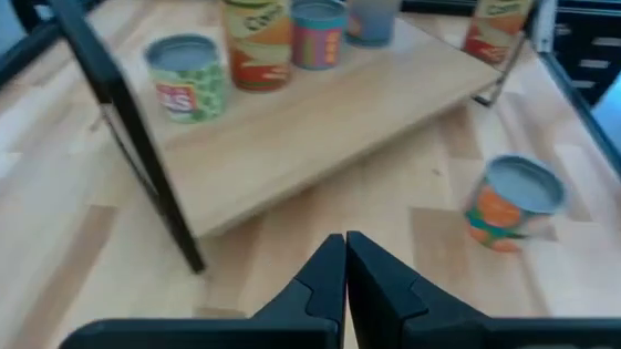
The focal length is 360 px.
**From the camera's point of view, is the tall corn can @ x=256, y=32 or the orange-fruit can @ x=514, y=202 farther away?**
the tall corn can

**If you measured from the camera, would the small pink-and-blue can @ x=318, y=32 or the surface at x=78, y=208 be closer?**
the surface at x=78, y=208

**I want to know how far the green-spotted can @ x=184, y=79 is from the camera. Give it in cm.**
about 30.6 centimeters

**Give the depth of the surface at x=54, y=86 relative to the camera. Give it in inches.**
about 17.7 inches

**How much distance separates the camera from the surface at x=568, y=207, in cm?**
about 34.7 centimeters

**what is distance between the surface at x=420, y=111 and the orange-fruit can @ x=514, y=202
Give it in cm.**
about 13.3 centimeters

